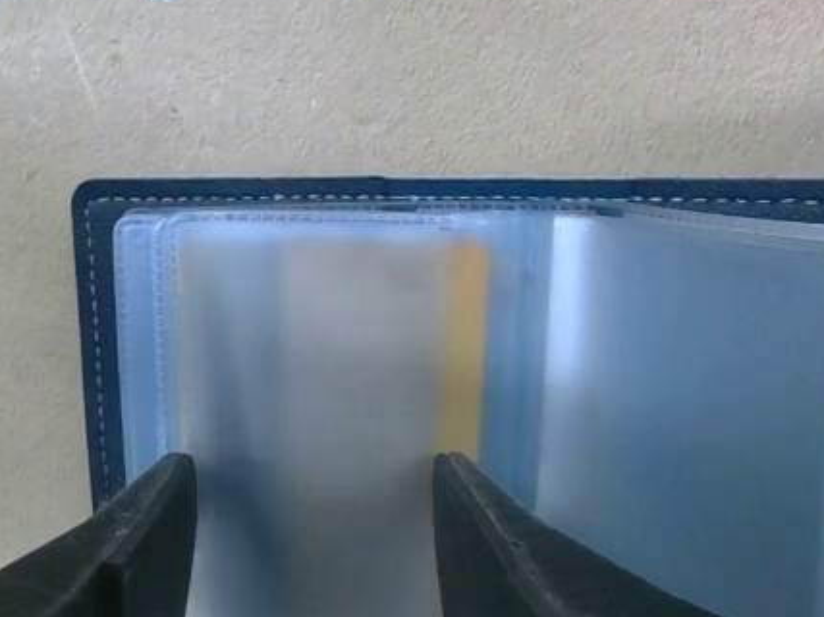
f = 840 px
If I wanted my jaws lined up with the wallet, how far would I slide sideways, in mm? Digits only. Count left as positive. -58
What's the z-distance of the wallet from the camera, in mm? Digits only. 111
